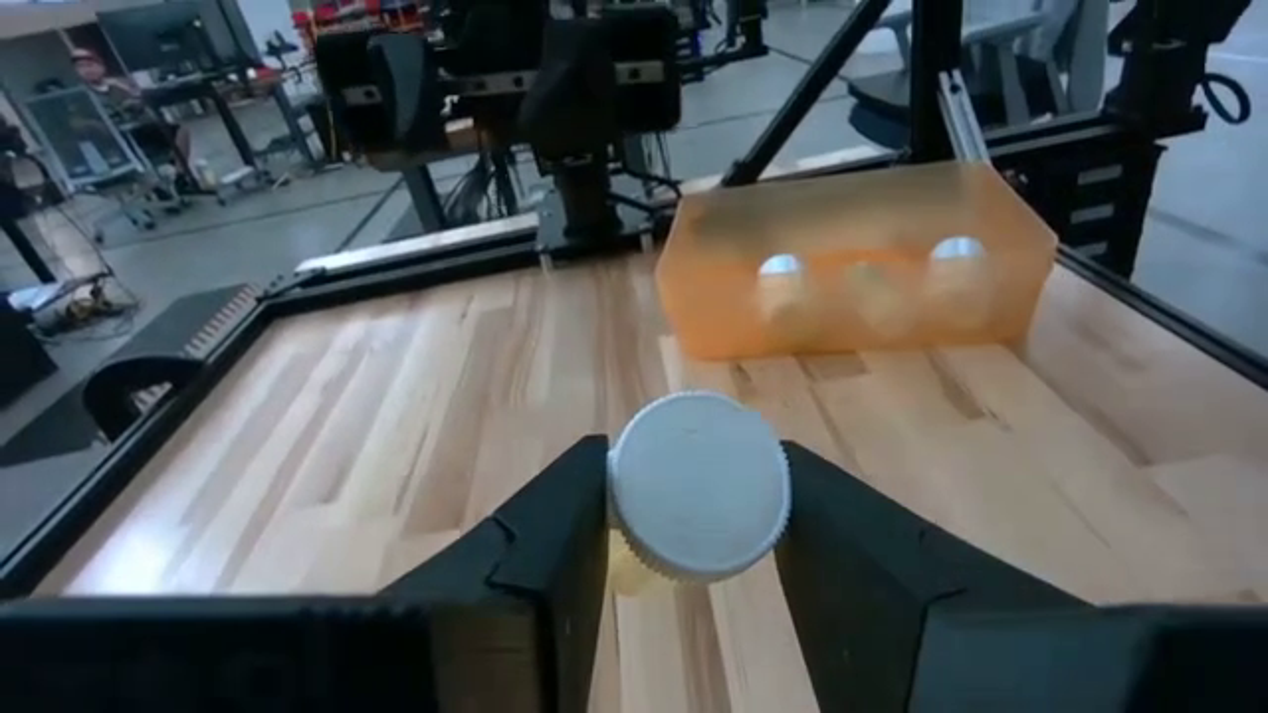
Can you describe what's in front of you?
My dark gripper is holding something with a round, ridged, pale cap above a striped wooden tabletop. Toward the back of the table is a translucent orange holder, with robotic equipment behind it. Beyond that is a workspace with a grey floor, desks and a person sitting at the far left.
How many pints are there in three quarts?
There are six pints in three quarts.
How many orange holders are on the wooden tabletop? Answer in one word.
One
To grasp the item at pixel 698,486, what opening width is needed?
2.6 centimetres
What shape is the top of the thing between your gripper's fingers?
Round, like a disc
